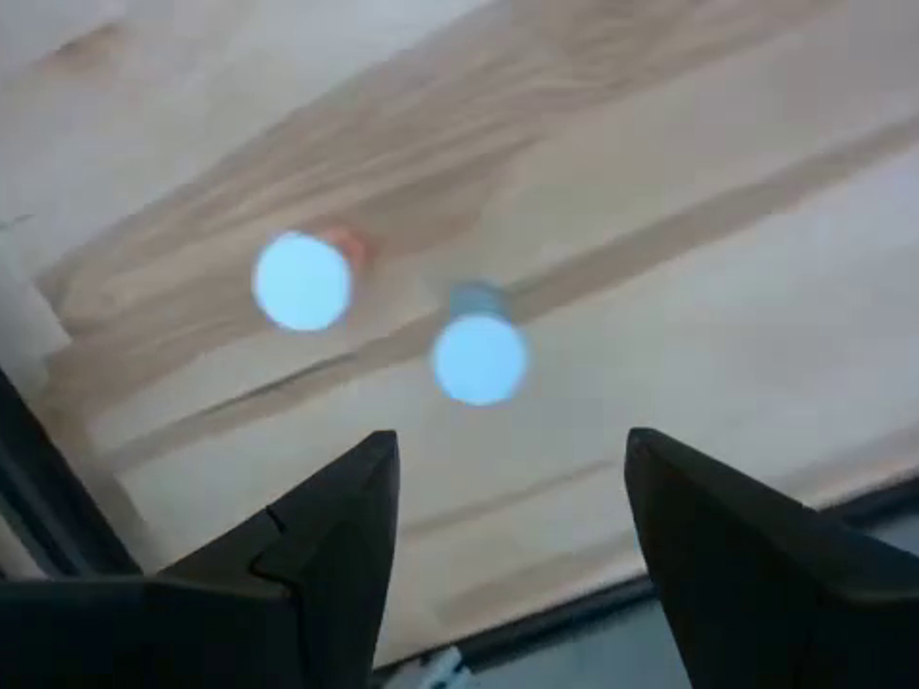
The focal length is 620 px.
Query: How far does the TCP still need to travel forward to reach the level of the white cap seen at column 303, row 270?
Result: 6.8 cm
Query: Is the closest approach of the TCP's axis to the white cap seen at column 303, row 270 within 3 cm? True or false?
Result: False
